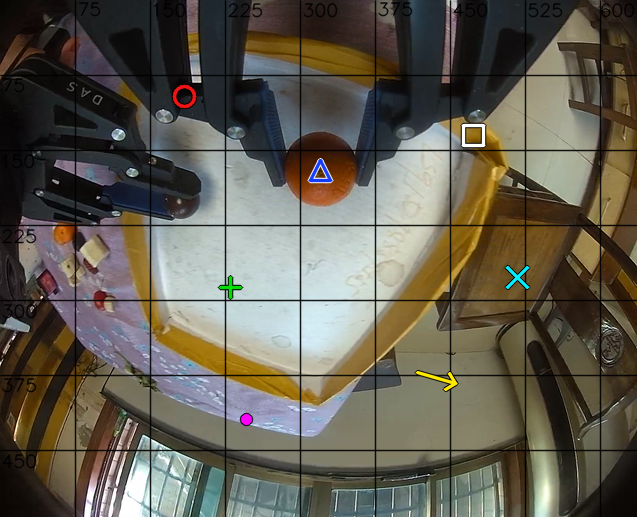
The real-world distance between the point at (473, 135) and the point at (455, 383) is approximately 170.4 centimeters.
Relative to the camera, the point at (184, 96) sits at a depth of 6.1 centimeters.
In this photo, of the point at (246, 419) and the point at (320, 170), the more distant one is the point at (246, 419).
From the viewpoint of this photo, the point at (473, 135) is 9.5 centimeters away.
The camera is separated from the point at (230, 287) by 21.4 centimeters.
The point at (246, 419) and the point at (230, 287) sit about 45.8 centimeters from each other.
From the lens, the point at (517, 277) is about 50.6 centimeters away.
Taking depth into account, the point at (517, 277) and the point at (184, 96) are 74.4 centimeters apart.
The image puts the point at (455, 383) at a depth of 124.2 centimeters.
